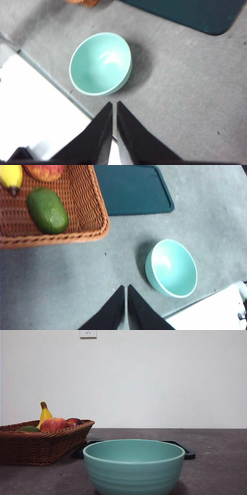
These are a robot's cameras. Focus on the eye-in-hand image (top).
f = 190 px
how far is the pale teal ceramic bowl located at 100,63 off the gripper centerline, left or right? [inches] Something like 1.1 in left.
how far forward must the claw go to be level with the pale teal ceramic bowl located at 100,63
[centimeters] I'd say 26.6 cm.
